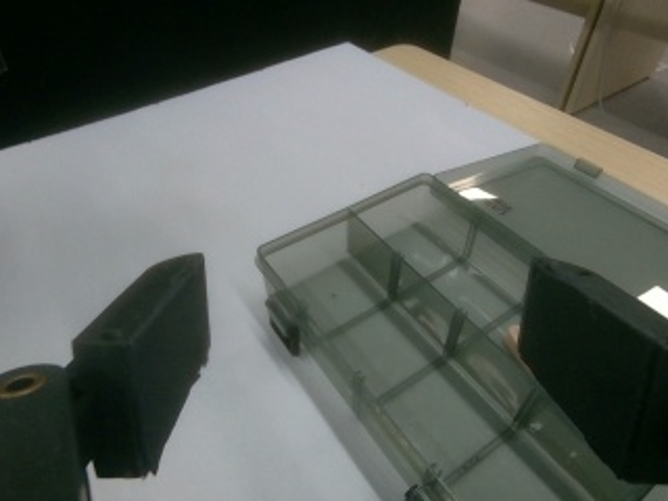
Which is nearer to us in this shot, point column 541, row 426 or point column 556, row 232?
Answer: point column 541, row 426
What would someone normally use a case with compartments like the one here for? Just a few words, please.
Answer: Sorting and storing small items
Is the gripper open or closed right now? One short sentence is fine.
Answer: The gripper is open.
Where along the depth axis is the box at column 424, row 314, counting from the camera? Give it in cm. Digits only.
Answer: 25.5
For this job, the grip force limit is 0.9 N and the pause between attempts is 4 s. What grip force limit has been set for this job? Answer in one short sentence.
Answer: The grip force limit is 0.9 N.
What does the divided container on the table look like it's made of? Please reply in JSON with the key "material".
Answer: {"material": "translucent plastic"}
